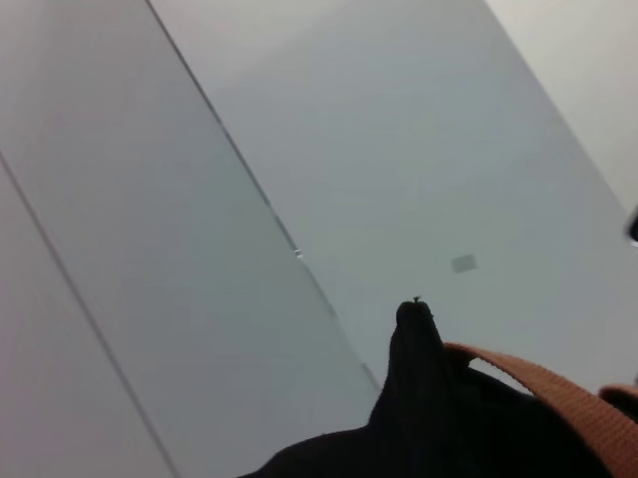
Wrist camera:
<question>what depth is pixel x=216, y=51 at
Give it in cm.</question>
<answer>Roughly 100.5 cm from the viewpoint.</answer>
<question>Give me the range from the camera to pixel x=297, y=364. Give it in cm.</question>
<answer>Looks like 82.4 cm.</answer>
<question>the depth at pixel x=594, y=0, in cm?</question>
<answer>Looks like 81.8 cm.</answer>
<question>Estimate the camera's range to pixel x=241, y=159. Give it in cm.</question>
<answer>Approximately 98.6 cm.</answer>
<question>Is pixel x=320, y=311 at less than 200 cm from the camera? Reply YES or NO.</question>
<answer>YES</answer>
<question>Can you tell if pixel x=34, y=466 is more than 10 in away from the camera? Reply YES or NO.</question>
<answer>YES</answer>
